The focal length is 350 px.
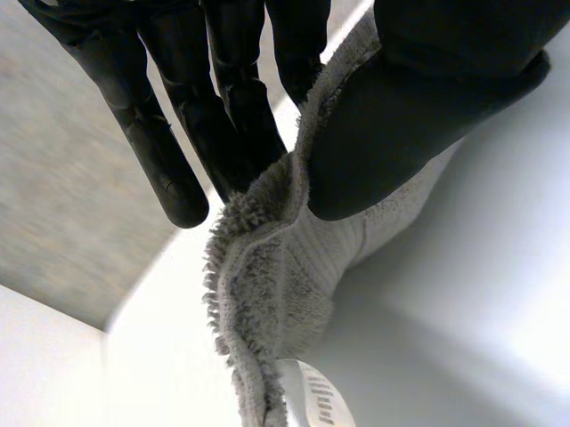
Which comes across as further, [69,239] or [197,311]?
[69,239]

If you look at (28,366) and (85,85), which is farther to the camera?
(85,85)

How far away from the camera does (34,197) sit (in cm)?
62.6

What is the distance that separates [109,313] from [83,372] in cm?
19.2

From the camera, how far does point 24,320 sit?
1.865ft

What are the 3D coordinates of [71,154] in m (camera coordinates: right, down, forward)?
(-0.396, -0.115, 0.641)

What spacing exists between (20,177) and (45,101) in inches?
5.56

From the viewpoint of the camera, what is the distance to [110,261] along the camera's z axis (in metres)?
0.708

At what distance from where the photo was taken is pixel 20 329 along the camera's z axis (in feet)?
1.770

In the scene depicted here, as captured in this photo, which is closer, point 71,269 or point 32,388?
point 32,388

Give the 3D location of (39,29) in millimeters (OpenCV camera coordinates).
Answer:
(-416, -316, 587)

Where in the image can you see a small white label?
[316,396]

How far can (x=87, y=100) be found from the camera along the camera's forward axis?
63.6 centimetres

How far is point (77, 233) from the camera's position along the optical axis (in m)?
0.670

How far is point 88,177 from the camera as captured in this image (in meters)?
0.661

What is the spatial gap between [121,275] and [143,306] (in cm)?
12.3

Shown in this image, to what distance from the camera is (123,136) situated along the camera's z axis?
67.5 centimetres

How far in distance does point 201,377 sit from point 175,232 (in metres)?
0.419
